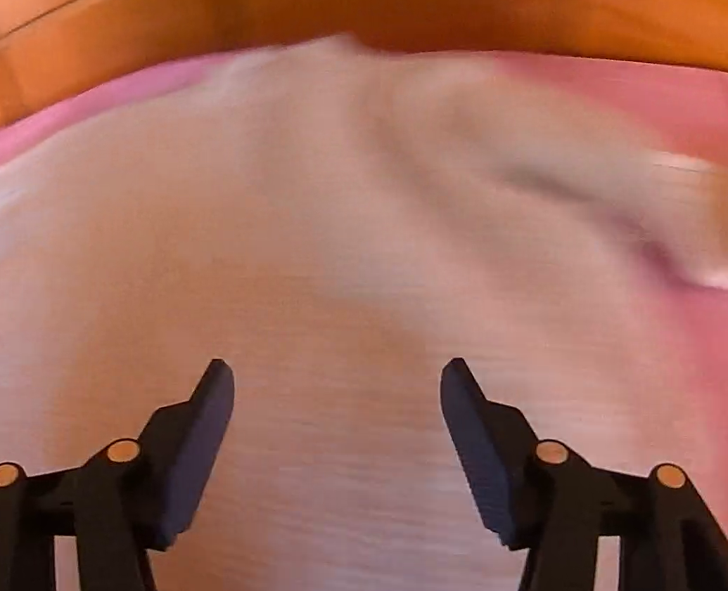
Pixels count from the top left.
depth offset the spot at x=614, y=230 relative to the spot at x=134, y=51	-259 millimeters
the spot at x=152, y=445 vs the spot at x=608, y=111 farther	the spot at x=608, y=111
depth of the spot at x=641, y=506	62 millimeters
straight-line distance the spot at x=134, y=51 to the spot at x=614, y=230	587 millimeters
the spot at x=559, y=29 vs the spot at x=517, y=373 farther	the spot at x=559, y=29
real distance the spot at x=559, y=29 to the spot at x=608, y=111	244 millimeters
